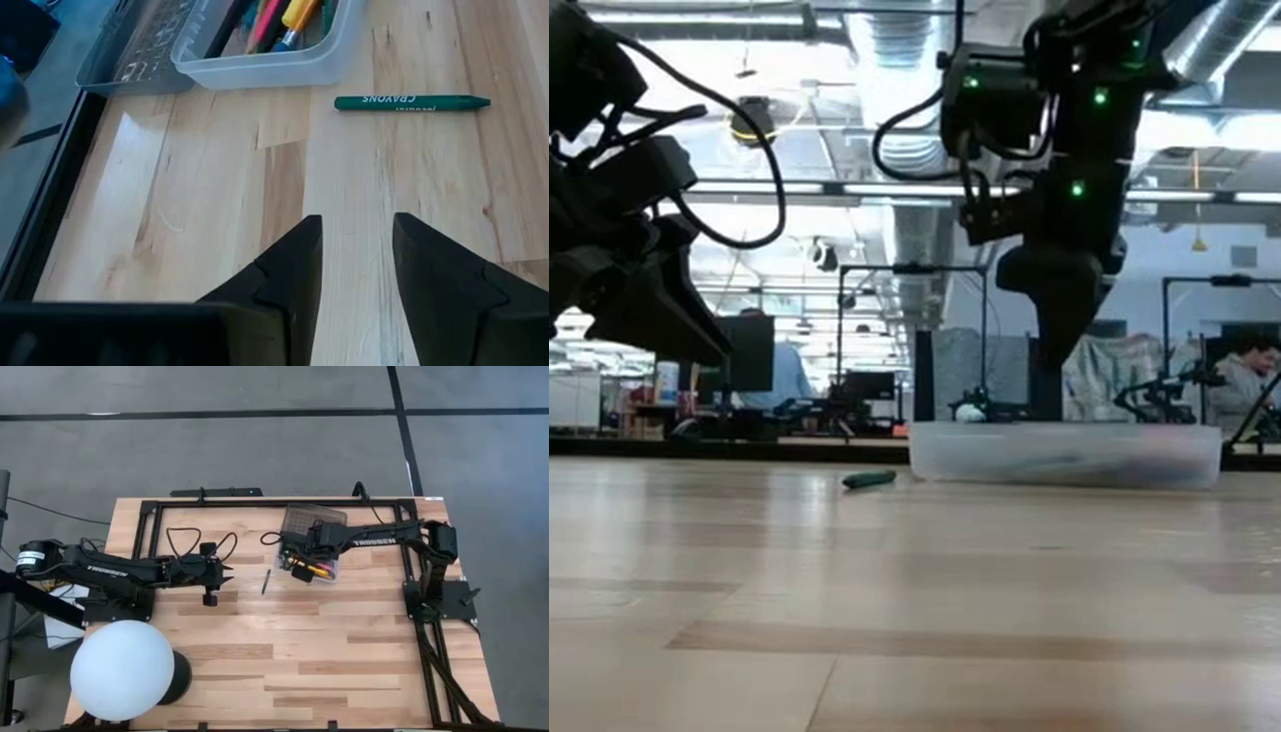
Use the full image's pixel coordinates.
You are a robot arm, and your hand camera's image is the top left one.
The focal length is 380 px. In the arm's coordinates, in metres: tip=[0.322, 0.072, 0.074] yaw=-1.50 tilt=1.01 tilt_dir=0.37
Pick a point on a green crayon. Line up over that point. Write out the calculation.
Green crayon: at (411, 101)
Where the gripper would land: (425, 301)
Gap right in the picture ≈ 0.010 m, ignoring height (the point only appears left of the landing spot because of the viewpoint)
Gap up in the picture ≈ 0.105 m
Picture right, in the arm's axes = (cos(yaw), sin(yaw)) = (cos(-1.50), sin(-1.50)) = (0.071, -0.997)
Picture up, in the arm's axes = (-sin(yaw), cos(yaw)) = (0.997, 0.071)
Move = gap right × picture right + gap up × picture up = 0.010 × (0.071, -0.997) + 0.105 × (0.997, 0.071) = (0.105, -0.003) m
New position = tip + move = (0.322, 0.072) + (0.105, -0.003) = (0.427, 0.069) m
Length of the move = √(0.105² + (-0.003)²) = 0.105 m
Lined up to begin with (within 0.02 m)? 0.105 ≥ 0.02, so no
